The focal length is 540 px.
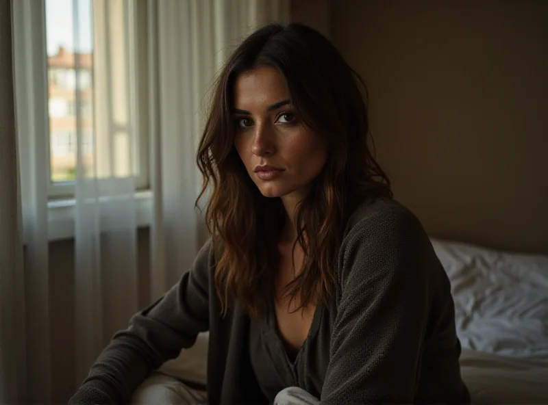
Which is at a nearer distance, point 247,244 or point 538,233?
point 247,244

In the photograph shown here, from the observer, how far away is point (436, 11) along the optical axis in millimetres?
2375

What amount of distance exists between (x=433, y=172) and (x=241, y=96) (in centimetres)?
166

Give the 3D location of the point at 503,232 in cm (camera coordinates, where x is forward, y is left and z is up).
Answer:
(232, -98, -13)

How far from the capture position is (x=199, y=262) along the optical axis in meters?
1.19

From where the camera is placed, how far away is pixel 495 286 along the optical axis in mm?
1874

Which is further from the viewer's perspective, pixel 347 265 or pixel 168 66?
pixel 168 66

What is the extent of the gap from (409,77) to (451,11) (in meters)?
0.32

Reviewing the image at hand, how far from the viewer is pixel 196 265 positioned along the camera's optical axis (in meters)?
1.19

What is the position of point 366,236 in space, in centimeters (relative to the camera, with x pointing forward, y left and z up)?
(87, -15, -5)

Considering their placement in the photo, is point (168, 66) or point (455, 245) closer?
point (168, 66)

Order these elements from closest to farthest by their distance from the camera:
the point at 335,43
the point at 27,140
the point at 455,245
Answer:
the point at 27,140, the point at 455,245, the point at 335,43

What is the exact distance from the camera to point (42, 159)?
1.42 meters

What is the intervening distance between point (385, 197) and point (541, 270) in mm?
1252

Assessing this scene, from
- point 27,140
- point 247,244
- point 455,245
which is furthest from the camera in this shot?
point 455,245

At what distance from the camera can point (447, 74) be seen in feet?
7.83

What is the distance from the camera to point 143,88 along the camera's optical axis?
1801 mm

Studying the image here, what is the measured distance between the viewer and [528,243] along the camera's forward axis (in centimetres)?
227

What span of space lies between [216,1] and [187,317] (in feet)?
4.35

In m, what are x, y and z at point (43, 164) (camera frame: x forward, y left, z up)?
(1.42, 0.60, 0.10)

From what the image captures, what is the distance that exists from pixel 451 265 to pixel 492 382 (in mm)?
826

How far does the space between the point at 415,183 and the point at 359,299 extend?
180 centimetres

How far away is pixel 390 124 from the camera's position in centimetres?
256
